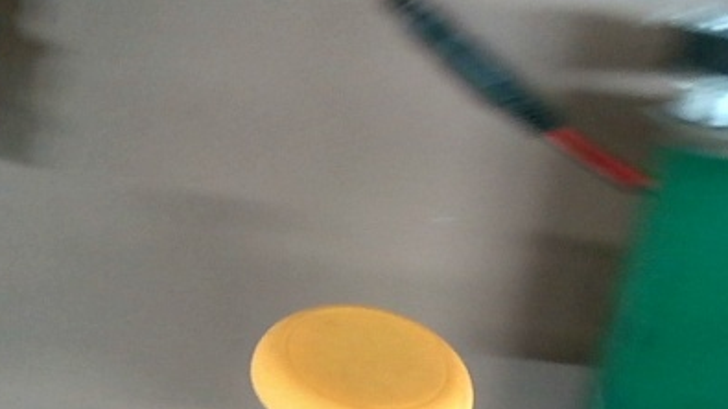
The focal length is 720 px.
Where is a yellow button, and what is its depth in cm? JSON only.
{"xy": [365, 382], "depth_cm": 12.2}
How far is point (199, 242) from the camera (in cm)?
23.4
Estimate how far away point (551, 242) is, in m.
0.23
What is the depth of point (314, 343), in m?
0.13
